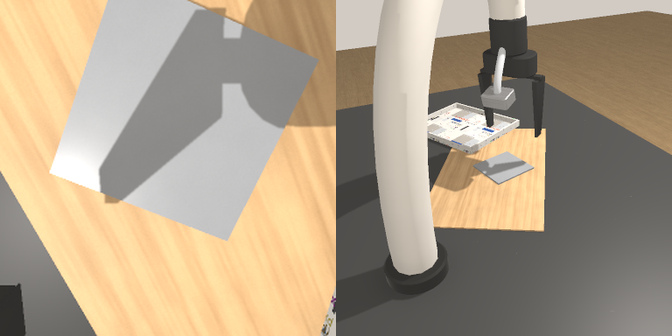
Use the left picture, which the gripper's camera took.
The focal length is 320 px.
Determine the axial distance between the fingertips and the tile.
(1) 11 cm (2) 6 cm
(2) 6 cm
What left/right and up/down correction puts the tile dead ahead of the jaws?
(1) 0 cm left and 6 cm down (2) 0 cm left and 6 cm up
(2) 0 cm left and 6 cm up
